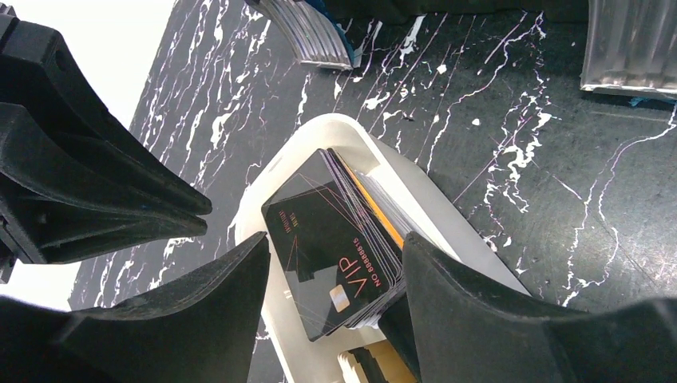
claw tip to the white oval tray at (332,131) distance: 6.4 centimetres
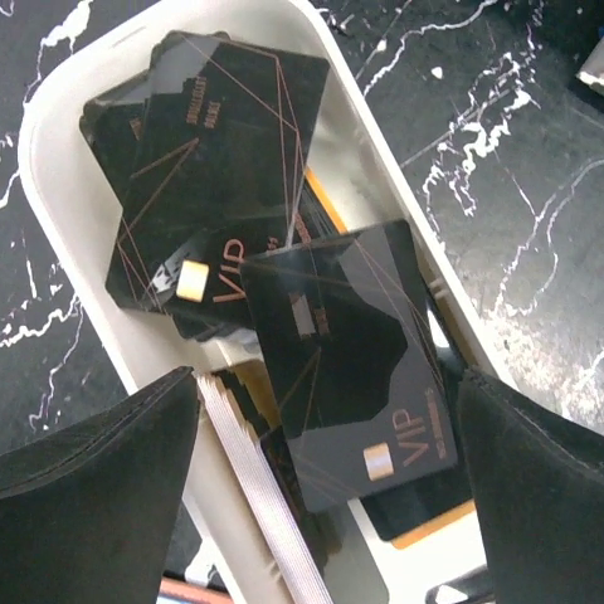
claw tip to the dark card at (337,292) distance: 2.9 centimetres
